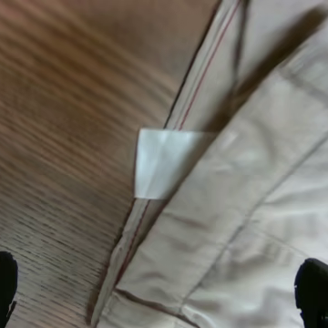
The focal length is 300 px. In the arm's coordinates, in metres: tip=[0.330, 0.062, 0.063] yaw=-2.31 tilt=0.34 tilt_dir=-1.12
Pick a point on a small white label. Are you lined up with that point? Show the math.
Small white label: pixel (161, 161)
Spot straight below the gripper: (140, 209)
Offset right in the image: about 0.011 m
Offset up in the image: about 0.026 m
Image right, in the arm's axes = (cos(yaw), sin(yaw)) = (cos(-2.31), sin(-2.31)) = (-0.674, -0.739)
Image up, in the arm's axes = (-sin(yaw), cos(yaw)) = (0.739, -0.674)
Move = offset right * image right + offset up * image up = 0.011 * (-0.674, -0.739) + 0.026 * (0.739, -0.674) = (0.012, -0.026) m
Goal = tip + move = (0.330, 0.062) + (0.012, -0.026) = (0.342, 0.036) m
Length of the move = sqrt(0.012^2 + (-0.026)^2) = 0.029 m
Lined up (within 0.02 m)? 0.029 >= 0.02, so no
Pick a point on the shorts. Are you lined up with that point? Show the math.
Shorts: pixel (303, 173)
Spot straight below the gripper: (140, 209)
Offset right in the image: about 0.094 m
Offset up in the image: about 0.019 m
Image right, in the arm's axes = (cos(yaw), sin(yaw)) = (cos(-2.31), sin(-2.31)) = (-0.674, -0.739)
Image up, in the arm's axes = (-sin(yaw), cos(yaw)) = (0.739, -0.674)
Move = offset right * image right + offset up * image up = 0.094 * (-0.674, -0.739) + 0.019 * (0.739, -0.674) = (-0.049, -0.082) m
Goal = tip + move = (0.330, 0.062) + (-0.049, -0.082) = (0.281, -0.020) m
Length of the move = sqrt((-0.049)^2 + (-0.082)^2) = 0.096 m
Lined up (within 0.02 m)? 0.096 >= 0.02, so no
